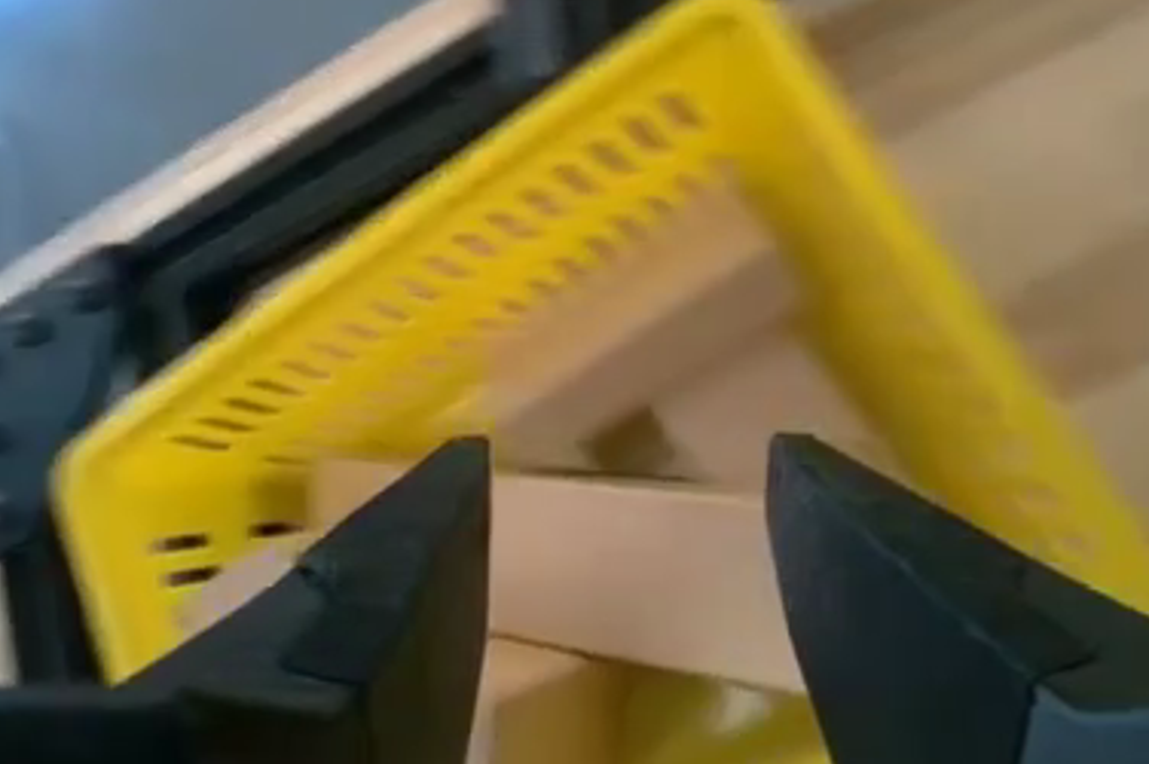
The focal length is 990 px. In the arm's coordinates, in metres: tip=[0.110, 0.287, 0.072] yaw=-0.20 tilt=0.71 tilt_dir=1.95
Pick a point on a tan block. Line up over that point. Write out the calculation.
Tan block: pixel (618, 579)
Where the gripper would land: (747, 502)
Gap right in the image ≈ -0.020 m
Gap up in the image ≈ -0.011 m
Image right, in the arm's axes = (cos(yaw), sin(yaw)) = (cos(-0.20), sin(-0.20)) = (0.980, -0.199)
Image up, in the arm's axes = (-sin(yaw), cos(yaw)) = (0.199, 0.980)
Move = gap right × image right + gap up × image up = -0.020 × (0.980, -0.199) + (-0.011) × (0.199, 0.980) = (-0.022, -0.007) m
Goal = tip + move = (0.110, 0.287) + (-0.022, -0.007) = (0.088, 0.280) m
Length of the move = √((-0.022)² + (-0.007)²) = 0.023 m
Lined up already (within 0.02 m)? 0.023 ≥ 0.02, so no
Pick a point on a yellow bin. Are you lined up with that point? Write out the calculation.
Yellow bin: pixel (606, 215)
Where the gripper would land: (747, 502)
Gap right in the image ≈ -0.025 m
Gap up in the image ≈ 0.051 m
Image right, in the arm's axes = (cos(yaw), sin(yaw)) = (cos(-0.20), sin(-0.20)) = (0.980, -0.199)
Image up, in the arm's axes = (-sin(yaw), cos(yaw)) = (0.199, 0.980)
Move = gap right × image right + gap up × image up = -0.025 × (0.980, -0.199) + 0.051 × (0.199, 0.980) = (-0.014, 0.055) m
Goal = tip + move = (0.110, 0.287) + (-0.014, 0.055) = (0.096, 0.342) m
Length of the move = √((-0.014)² + 0.055²) = 0.057 m
Lined up (within 0.02 m)? 0.057 ≥ 0.02, so no
